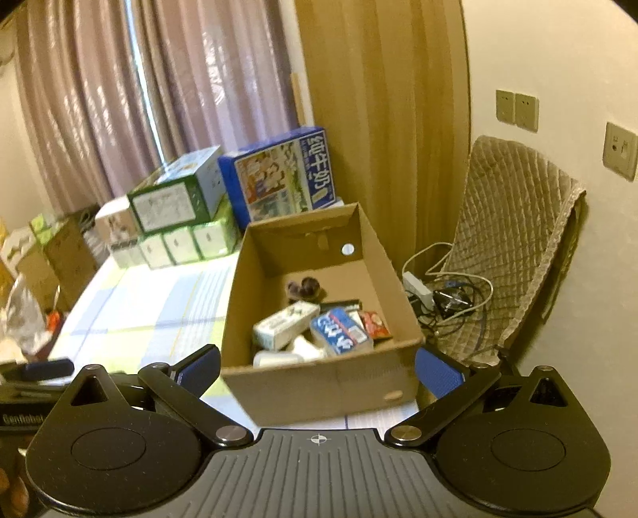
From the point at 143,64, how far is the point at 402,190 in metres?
1.484

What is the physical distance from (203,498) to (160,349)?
0.544 meters

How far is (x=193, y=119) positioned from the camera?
1.365 metres

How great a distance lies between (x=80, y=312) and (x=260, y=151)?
640 mm

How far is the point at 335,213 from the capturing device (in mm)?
539

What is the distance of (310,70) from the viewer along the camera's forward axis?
66.2 cm

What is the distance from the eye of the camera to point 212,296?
0.600m

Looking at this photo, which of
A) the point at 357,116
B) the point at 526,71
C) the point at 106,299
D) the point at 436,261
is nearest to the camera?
the point at 526,71

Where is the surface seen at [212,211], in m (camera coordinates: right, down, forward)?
(-0.249, -0.154, 0.671)

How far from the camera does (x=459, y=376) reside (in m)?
0.090

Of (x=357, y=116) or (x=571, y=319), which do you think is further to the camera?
(x=357, y=116)

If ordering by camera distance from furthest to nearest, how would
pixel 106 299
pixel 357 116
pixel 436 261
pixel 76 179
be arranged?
pixel 76 179
pixel 436 261
pixel 357 116
pixel 106 299

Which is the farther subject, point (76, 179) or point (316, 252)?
point (76, 179)

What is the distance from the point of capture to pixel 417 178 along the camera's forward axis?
2.910ft

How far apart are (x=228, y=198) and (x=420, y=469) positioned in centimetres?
74.8

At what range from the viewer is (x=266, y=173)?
665 millimetres

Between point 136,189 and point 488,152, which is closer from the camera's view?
point 136,189

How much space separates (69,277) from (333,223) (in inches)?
54.66

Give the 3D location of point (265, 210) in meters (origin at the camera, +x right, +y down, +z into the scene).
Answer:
(-0.125, -0.159, 0.706)

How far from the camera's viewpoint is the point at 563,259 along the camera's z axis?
511 mm

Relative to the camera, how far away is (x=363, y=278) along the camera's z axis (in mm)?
568

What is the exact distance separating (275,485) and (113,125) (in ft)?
6.347

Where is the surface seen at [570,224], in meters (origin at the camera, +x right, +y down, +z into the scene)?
(0.534, -0.110, 0.459)
